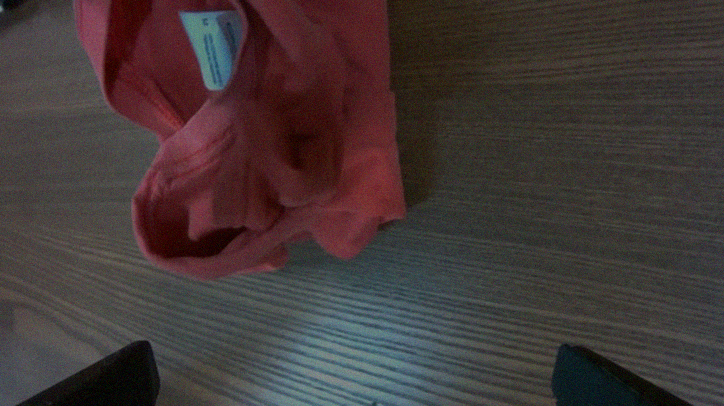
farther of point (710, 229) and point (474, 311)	point (474, 311)
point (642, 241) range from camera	198 millimetres
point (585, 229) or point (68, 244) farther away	point (68, 244)
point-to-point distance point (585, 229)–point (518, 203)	34 millimetres
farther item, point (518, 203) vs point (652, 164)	point (518, 203)
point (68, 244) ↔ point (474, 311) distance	431 millimetres
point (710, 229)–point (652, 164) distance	37 millimetres
